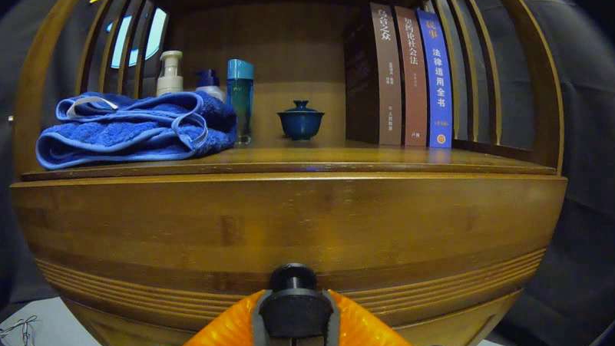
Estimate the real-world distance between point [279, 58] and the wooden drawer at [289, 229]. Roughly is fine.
44cm
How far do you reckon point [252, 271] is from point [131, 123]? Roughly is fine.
15cm
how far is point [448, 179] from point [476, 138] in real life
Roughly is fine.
23cm
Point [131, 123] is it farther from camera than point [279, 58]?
no
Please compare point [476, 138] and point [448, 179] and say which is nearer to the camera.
point [448, 179]
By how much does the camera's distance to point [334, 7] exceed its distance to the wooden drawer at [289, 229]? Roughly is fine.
30cm
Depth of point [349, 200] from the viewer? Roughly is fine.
14cm
